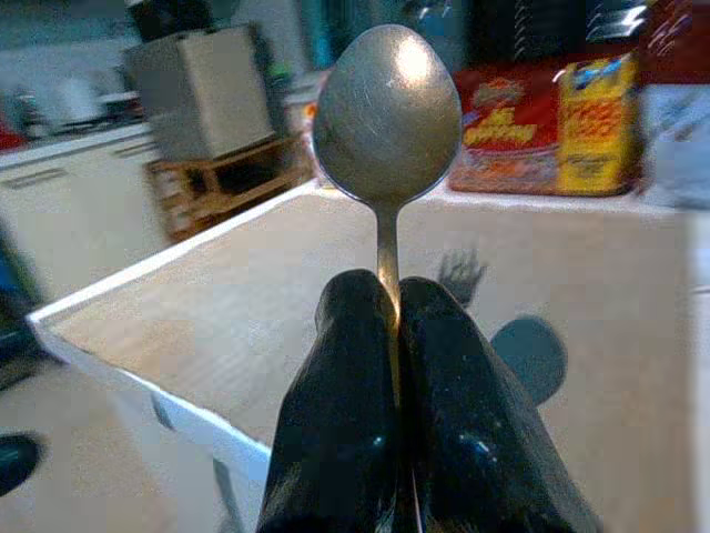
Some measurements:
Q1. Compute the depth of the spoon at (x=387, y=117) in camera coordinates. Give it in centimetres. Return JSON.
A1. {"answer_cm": 11.7}

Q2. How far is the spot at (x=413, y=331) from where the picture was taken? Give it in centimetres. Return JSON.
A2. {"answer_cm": 7.6}

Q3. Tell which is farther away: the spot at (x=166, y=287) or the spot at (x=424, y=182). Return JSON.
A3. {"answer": "spot at (x=166, y=287)"}

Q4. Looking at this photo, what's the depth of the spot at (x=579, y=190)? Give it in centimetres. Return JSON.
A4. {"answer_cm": 41.8}

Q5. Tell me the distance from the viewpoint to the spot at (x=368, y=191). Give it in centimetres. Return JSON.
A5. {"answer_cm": 12.1}

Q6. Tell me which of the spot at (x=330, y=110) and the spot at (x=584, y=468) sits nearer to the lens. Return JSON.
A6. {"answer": "spot at (x=330, y=110)"}

